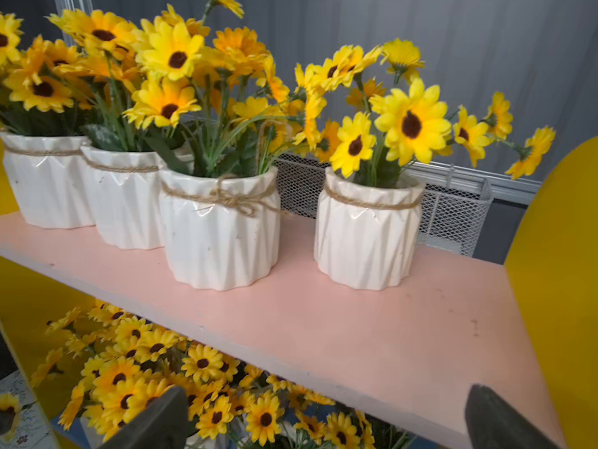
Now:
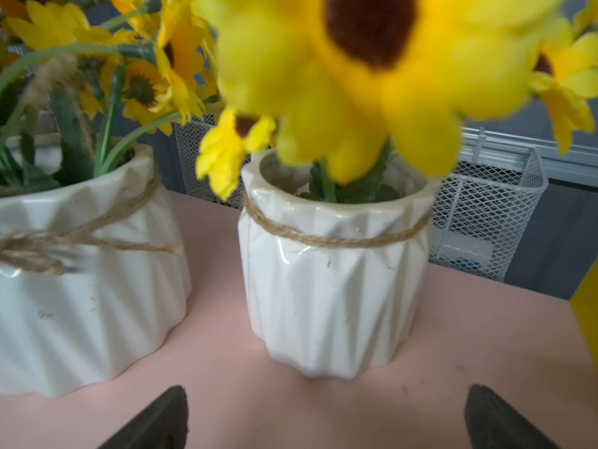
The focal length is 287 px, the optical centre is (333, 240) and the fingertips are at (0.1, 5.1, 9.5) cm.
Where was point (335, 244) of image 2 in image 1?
[378, 207]
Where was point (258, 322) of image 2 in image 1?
[326, 260]
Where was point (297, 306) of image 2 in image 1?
[356, 242]
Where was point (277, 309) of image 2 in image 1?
[342, 246]
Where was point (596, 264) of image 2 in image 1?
[515, 240]
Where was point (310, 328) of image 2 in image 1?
[361, 254]
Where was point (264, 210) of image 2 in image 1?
[342, 191]
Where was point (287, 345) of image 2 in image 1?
[346, 268]
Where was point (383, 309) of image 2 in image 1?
[398, 245]
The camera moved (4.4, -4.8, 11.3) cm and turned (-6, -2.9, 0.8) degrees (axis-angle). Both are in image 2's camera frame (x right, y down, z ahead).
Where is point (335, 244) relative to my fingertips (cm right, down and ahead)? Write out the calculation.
Match in image 1: (378, 207)
Lens distortion: small, but non-square pixels can throw off triangulation
Estimated depth ≈ 10.0 cm
Right of the camera = (x - centre x) * depth / focal length = (335 - 333) * 10.0 / 287 = 0.1 cm
Down from the camera = (y - centre y) * depth / focal length = (244 - 240) * 10.0 / 287 = 0.1 cm
Offset = (right, down, depth) - fingertips = (0.1, 0.1, 10.0) - (0.1, 5.1, 9.5) = (0.0, -5.0, 0.5) cm
Between the fingers? no
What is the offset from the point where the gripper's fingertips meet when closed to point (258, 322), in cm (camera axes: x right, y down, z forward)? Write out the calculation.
Match in image 1: (326, 260)
Lens distortion: small
Corrected for the turn = (326, 260) rotated by (6, 2.9, -0.8) degrees = (341, 230)
Disparity in y = 230 - 322 = -92 px
Pixels from centre = 230 - 240 = -10 px
Depth = (focal length * move down - pixels from centre * move ahead) / disparity = (287 * (-4.8) - (-10) * 11.3) / (-92) = (-1377.6 - (-113)) / (-92) = -1264.6 / (-92) = 13.7 cm
Right of the camera ≈ -3.6 cm
Down from the camera ≈ 3.7 cm
Offset = (right, down, depth) - fingertips = (-3.6, 3.7, 13.7) - (0.1, 5.1, 9.5) = (-3.7, -1.4, 4.2) cm
Between the fingers? no
